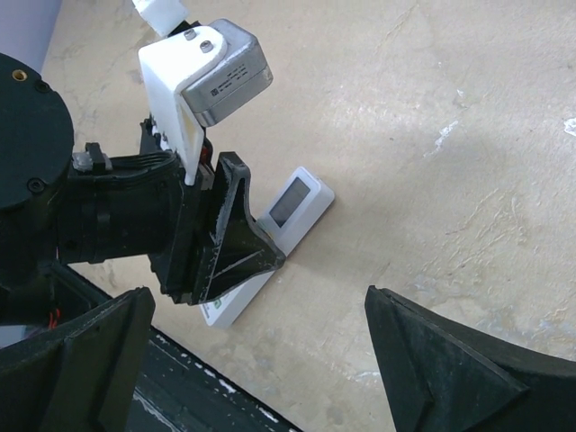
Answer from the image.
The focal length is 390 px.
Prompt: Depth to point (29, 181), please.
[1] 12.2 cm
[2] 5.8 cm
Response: [1] 12.2 cm

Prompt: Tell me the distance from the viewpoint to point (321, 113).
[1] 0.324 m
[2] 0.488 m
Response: [1] 0.324 m

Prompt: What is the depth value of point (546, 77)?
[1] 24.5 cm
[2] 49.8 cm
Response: [1] 24.5 cm

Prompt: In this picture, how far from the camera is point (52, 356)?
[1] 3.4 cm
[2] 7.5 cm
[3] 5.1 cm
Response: [2] 7.5 cm

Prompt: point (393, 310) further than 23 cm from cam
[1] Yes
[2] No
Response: [2] No

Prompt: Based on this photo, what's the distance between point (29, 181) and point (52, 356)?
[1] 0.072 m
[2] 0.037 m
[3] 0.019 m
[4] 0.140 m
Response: [1] 0.072 m

